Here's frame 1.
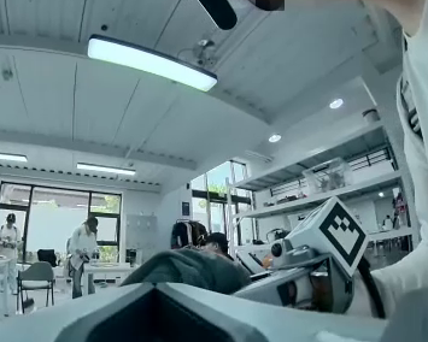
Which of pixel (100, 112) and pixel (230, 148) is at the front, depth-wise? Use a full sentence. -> Of pixel (100, 112) and pixel (230, 148), the lower depth value goes to pixel (100, 112).
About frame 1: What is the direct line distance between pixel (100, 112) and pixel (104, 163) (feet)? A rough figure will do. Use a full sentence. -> The direct distance between pixel (100, 112) and pixel (104, 163) works out to 6 feet.
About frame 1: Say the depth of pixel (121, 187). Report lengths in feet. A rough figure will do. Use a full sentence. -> The estimated depth of pixel (121, 187) from the camera is 16 feet.
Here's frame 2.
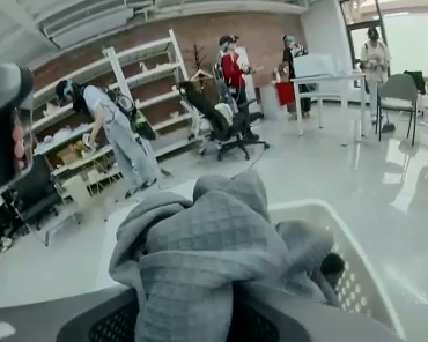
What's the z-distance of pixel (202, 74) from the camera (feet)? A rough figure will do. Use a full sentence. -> The distance between the lens and pixel (202, 74) is 10 feet.
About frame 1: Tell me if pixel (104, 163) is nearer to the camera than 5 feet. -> no
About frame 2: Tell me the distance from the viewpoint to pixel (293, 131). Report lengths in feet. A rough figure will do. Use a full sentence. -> Pixel (293, 131) sits 9 feet from the camera.
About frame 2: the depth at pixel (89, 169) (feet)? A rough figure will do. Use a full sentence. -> The camera is separated from pixel (89, 169) by 9 feet.
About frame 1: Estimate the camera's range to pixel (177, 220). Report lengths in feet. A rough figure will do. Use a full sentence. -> The distance between the lens and pixel (177, 220) is 19 feet.
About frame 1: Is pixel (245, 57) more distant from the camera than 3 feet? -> yes
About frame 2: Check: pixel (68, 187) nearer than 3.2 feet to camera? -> no
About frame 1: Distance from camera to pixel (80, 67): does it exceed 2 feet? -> yes
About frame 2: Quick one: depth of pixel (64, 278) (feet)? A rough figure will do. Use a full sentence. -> The camera sees pixel (64, 278) at a depth of 3 feet.
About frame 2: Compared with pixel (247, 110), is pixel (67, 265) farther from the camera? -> no
